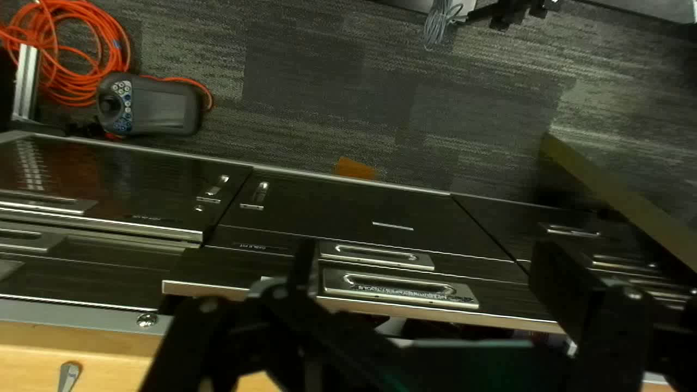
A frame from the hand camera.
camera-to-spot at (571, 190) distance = 1.361 metres.
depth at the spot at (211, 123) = 1.247 metres.
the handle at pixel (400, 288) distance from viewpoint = 0.561 metres.
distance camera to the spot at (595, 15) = 1.203 metres.
